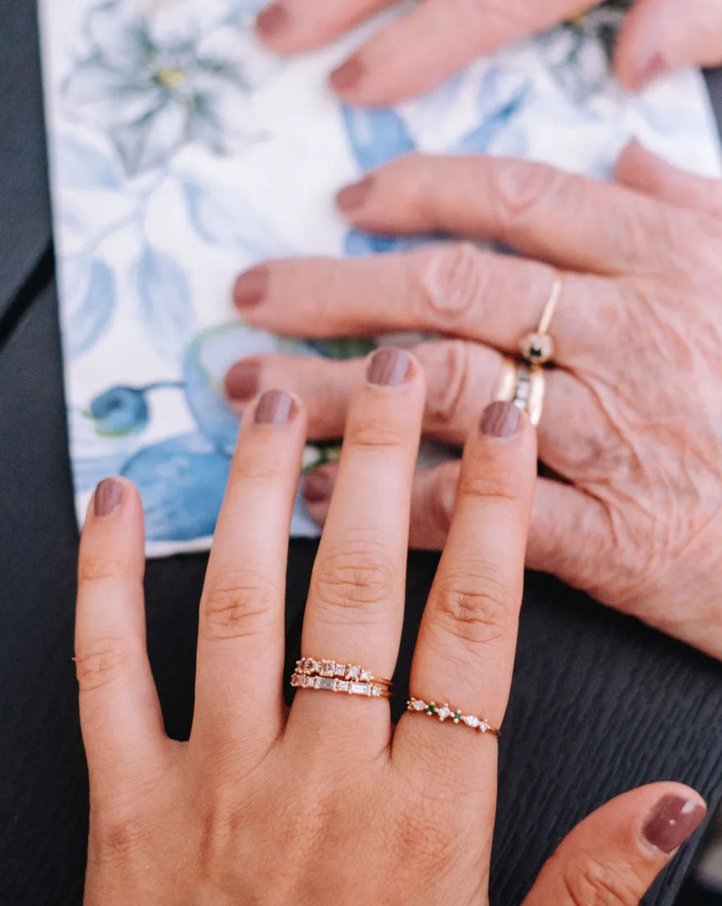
1. Along whichever side is longest, how long is the gold ring with baguette diamonds at column 339, row 679, in inches? Digits only.
0.7
2. What's the physical length of the gold ring with green stones at column 450, row 715, in inches? Digits only.
0.7
3. For the log: distance between the gold ring with baguette diamonds at column 339, row 679 and the gold ring with green stones at column 450, row 715, in inches? Digits only.
0.9
4. Along the viewing direction, how far away is the gold ring with green stones at column 450, row 715, in inches? Digits only.
8.7
